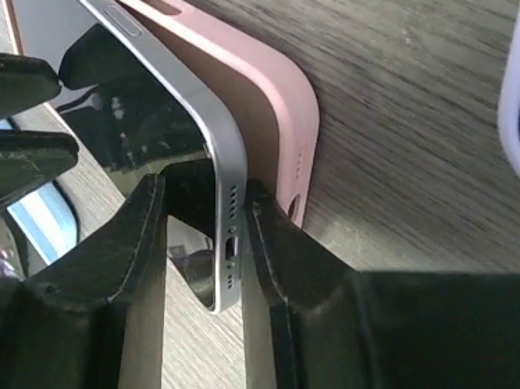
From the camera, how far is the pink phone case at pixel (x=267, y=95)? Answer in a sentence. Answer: The pink phone case at pixel (x=267, y=95) has a depth from the camera of 4.5 in.
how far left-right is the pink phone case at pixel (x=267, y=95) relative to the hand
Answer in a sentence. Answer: Measured left/right from the fingertips, the pink phone case at pixel (x=267, y=95) sits 0.5 in to the right.
